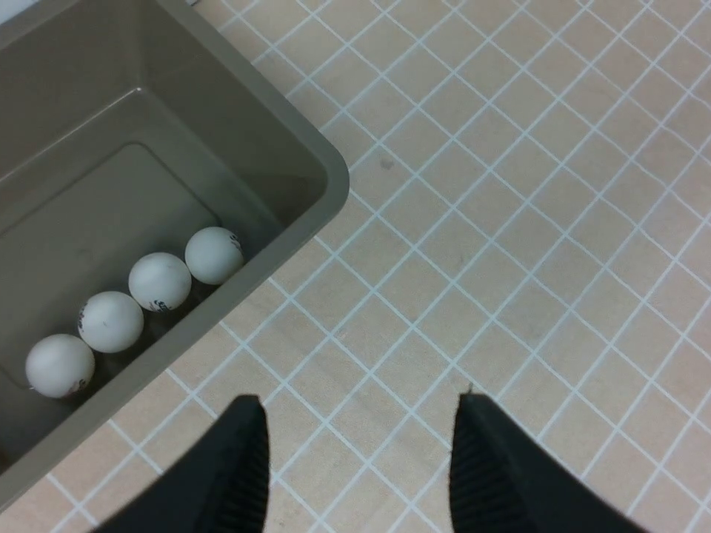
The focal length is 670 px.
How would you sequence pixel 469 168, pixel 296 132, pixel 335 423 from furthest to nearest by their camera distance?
pixel 469 168
pixel 335 423
pixel 296 132

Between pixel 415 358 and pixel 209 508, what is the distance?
0.408m

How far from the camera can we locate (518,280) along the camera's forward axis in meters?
0.515

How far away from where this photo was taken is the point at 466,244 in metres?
0.517

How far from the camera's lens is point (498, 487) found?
0.091 metres

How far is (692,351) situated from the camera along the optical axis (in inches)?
20.45

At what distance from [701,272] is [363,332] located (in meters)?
0.283

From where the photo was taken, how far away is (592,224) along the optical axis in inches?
21.33

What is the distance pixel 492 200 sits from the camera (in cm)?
53.4

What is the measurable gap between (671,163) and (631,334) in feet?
0.531

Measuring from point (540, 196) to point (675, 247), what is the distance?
0.385ft

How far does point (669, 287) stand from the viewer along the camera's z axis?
1.753 ft

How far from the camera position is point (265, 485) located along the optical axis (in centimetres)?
11.1

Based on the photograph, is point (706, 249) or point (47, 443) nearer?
point (47, 443)

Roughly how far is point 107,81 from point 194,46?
89 millimetres

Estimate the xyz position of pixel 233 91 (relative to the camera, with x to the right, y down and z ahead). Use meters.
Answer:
(-0.080, -0.115, 0.438)

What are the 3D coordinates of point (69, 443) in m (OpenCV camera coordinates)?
(-0.147, 0.091, 0.342)

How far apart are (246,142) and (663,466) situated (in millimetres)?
377

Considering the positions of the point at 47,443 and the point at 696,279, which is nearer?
the point at 47,443

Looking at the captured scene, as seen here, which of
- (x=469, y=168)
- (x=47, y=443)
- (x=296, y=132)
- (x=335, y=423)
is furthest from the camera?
(x=469, y=168)

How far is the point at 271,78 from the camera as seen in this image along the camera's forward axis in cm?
53.6

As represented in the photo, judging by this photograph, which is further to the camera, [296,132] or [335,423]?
[335,423]

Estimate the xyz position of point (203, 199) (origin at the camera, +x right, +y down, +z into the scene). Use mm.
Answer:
(-112, -49, 491)
